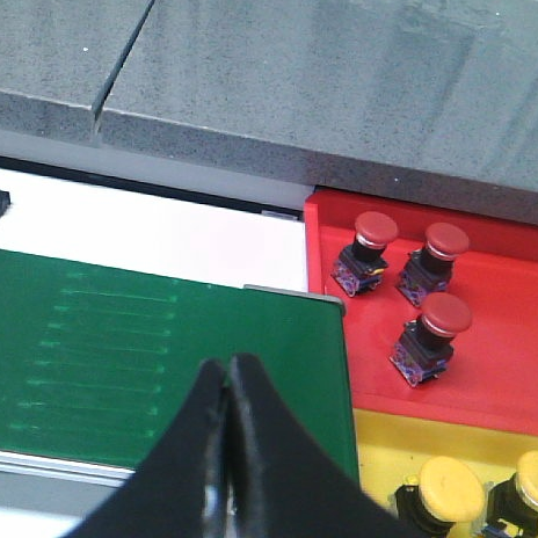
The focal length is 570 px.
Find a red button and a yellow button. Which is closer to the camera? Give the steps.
Red button: pixel (448, 314), depth ≈ 42.8 cm
Yellow button: pixel (452, 494), depth ≈ 32.7 cm
Depths: 32.7 < 42.8
Answer: yellow button
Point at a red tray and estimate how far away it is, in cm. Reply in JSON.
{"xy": [522, 375], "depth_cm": 49.5}
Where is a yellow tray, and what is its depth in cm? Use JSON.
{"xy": [395, 444], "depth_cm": 42.4}
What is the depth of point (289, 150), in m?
0.536
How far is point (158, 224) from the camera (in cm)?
56.7
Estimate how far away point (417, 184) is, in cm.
54.9
